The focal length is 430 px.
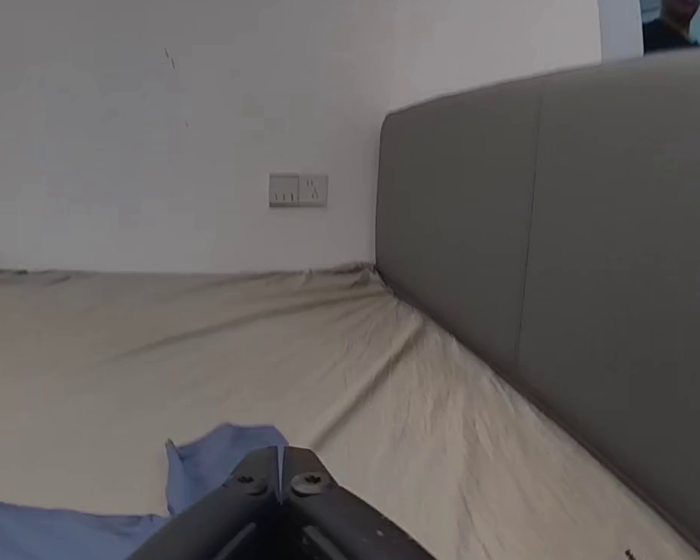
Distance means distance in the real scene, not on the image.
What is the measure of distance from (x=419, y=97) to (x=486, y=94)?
1.447 ft

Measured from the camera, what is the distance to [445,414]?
60.0cm

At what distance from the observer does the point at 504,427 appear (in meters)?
0.57

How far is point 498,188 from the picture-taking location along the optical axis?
0.69 m

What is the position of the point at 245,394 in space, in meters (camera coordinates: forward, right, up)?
(0.619, -0.153, -0.173)

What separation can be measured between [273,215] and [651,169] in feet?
3.43

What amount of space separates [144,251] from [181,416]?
2.646ft

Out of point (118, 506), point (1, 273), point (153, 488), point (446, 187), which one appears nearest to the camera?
point (118, 506)

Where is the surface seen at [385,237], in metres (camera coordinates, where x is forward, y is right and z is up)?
(1.238, 0.104, 0.121)

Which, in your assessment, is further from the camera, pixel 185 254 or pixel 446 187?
pixel 185 254

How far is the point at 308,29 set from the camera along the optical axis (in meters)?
1.15

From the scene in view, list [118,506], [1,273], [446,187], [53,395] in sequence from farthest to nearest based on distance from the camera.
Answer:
[1,273], [446,187], [53,395], [118,506]

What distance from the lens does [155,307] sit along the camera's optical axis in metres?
0.94

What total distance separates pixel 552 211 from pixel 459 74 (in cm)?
50.6

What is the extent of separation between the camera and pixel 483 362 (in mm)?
770

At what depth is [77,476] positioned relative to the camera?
38.6 cm

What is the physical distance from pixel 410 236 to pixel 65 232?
39.57 inches

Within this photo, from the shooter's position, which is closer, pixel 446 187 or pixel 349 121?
pixel 446 187

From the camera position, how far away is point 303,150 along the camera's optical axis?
4.092 feet

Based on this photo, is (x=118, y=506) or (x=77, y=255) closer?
(x=118, y=506)

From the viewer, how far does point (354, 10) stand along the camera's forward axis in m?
1.17

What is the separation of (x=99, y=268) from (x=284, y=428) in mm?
945

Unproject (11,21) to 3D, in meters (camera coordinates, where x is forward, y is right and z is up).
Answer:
(0.873, -1.004, 0.796)
